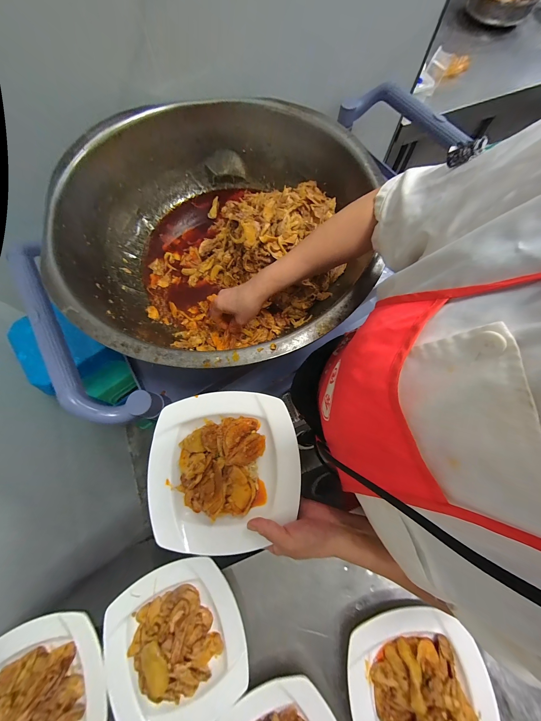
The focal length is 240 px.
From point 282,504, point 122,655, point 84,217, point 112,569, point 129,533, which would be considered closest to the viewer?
point 282,504

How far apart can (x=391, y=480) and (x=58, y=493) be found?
42.56 inches

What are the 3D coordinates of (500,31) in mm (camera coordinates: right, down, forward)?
(784, -1121, 814)

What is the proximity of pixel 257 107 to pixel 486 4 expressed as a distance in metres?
1.002

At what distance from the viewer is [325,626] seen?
1.284ft

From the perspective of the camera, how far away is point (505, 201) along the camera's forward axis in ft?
0.575

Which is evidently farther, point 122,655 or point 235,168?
point 235,168

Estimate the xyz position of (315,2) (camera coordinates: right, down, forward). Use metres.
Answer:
(0.114, -0.911, 0.607)

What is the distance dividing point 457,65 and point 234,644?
61.07 inches

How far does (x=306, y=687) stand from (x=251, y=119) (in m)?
1.035

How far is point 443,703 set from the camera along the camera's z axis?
309 millimetres

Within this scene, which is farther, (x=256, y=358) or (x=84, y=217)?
(x=84, y=217)

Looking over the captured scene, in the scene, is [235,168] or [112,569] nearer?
[235,168]

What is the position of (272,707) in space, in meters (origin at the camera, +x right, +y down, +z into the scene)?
(0.003, 0.493, 0.339)

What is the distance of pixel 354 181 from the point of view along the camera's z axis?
50.5 centimetres

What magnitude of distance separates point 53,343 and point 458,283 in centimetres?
55.0

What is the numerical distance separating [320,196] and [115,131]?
43.5 centimetres

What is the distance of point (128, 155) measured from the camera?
511 millimetres

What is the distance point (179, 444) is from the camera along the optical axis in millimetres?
347

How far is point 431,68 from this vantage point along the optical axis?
689mm

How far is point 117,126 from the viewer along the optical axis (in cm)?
47.2

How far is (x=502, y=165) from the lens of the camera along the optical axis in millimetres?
173

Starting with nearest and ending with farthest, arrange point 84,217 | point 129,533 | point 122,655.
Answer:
1. point 122,655
2. point 84,217
3. point 129,533
